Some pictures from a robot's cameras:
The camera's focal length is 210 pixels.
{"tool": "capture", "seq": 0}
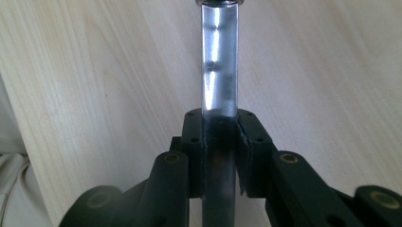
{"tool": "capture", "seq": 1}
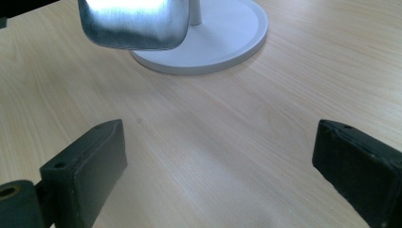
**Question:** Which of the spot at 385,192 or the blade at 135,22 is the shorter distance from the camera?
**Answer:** spot at 385,192

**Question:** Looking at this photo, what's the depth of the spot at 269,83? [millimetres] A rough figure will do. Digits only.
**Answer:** 231

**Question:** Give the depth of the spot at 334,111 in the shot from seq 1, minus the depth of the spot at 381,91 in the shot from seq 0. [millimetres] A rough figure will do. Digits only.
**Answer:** 75

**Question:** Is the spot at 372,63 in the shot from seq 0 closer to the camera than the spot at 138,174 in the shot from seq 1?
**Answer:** Yes

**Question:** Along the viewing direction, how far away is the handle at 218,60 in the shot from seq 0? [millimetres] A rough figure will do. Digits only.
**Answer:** 87

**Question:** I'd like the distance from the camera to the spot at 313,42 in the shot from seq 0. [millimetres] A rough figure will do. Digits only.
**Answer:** 130

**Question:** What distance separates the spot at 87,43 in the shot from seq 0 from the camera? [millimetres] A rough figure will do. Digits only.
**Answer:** 140

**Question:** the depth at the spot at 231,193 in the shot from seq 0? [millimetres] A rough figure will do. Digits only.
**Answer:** 92

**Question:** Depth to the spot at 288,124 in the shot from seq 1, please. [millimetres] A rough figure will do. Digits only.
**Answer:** 195

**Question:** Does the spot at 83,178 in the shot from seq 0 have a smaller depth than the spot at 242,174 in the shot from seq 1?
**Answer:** Yes

